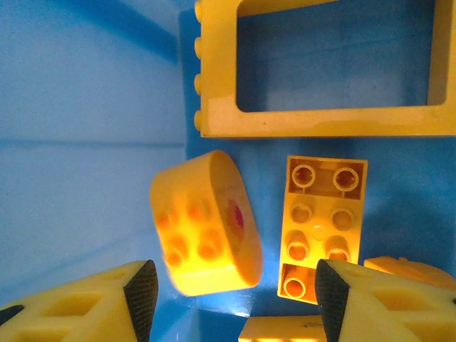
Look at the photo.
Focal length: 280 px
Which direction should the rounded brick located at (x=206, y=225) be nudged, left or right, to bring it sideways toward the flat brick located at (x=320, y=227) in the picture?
right
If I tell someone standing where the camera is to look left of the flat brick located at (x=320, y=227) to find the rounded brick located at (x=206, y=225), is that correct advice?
yes
